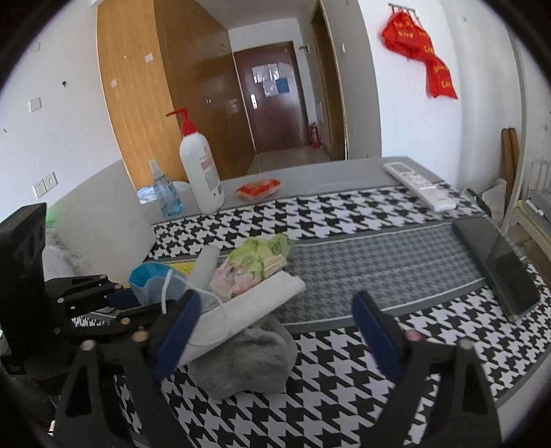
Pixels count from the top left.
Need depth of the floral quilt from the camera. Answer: This photo doesn't show any floral quilt.
Is a white pump bottle in the frame? Answer: yes
Depth to the point at (160, 93), please. Answer: 1.014 meters
Guess how far the point at (377, 189) is from the lens. Answer: 0.334 meters
